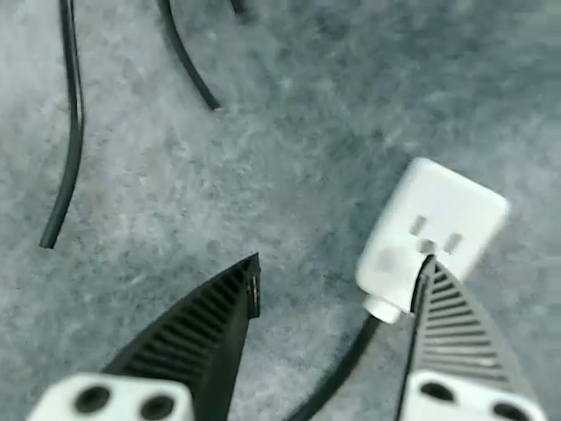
**Question:** What depth does the camera see the surface at (479, 46) at?
Options: 214 mm | 333 mm | 137 mm | 88 mm
**Answer:** 137 mm

**Question:** At what distance from the camera does the surface at (477, 272) appear?
Options: 34 mm | 145 mm | 70 mm | 300 mm
**Answer:** 145 mm

**Question:** So how far away from us is the surface at (79, 388) in this picture?
Options: 73 mm | 50 mm
**Answer:** 73 mm

